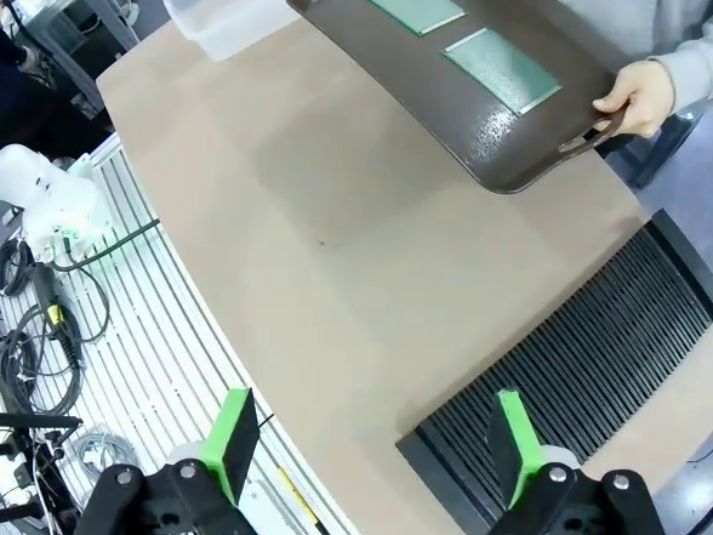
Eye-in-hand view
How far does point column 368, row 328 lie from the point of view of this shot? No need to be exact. 55 cm
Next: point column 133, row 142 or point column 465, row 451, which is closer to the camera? Point column 465, row 451
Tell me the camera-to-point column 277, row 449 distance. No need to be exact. 65 cm
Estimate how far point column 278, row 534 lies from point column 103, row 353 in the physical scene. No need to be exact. 47 cm
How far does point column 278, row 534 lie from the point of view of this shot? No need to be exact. 60 cm
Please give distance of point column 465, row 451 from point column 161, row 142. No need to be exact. 66 cm
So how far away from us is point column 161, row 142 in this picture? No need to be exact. 67 cm
